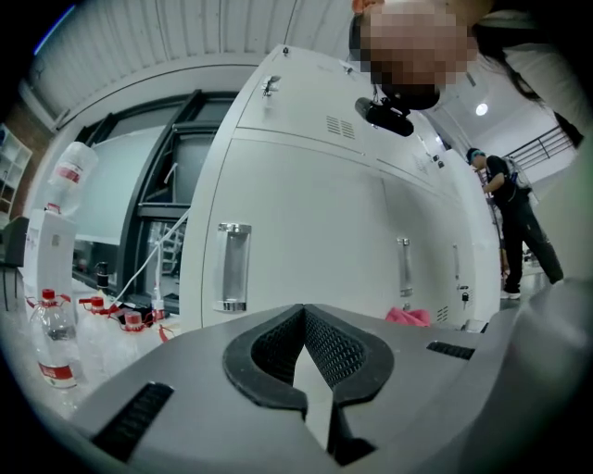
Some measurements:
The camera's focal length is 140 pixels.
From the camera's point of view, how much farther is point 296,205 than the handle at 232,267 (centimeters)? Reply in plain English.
Point 296,205 sits 4 centimeters further back.
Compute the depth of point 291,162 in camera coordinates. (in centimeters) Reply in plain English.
20 centimeters.
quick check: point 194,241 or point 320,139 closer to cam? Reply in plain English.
Point 194,241 is nearer.
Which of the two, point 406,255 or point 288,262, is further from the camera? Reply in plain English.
Point 406,255 is the more distant one.
